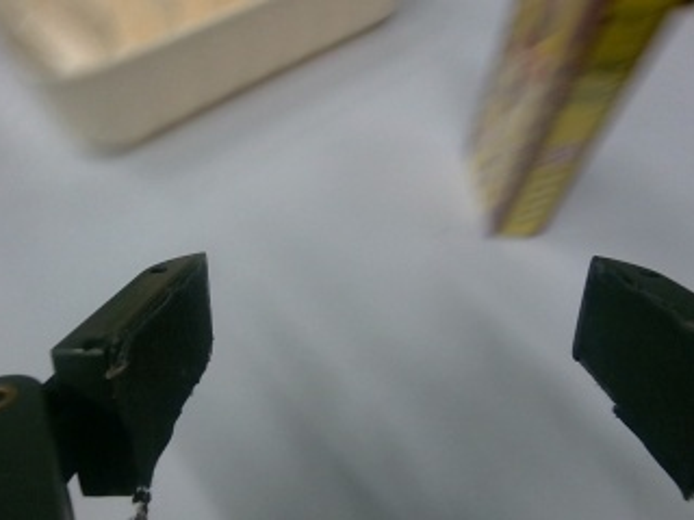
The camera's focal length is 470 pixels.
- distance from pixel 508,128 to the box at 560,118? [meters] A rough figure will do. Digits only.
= 0.03
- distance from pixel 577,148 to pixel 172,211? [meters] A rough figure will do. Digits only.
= 0.16
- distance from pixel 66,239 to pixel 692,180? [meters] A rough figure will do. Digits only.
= 0.29
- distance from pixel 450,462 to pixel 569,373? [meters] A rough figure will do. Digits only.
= 0.06
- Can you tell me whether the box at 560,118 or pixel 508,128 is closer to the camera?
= box at 560,118
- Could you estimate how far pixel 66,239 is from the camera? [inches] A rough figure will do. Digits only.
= 8
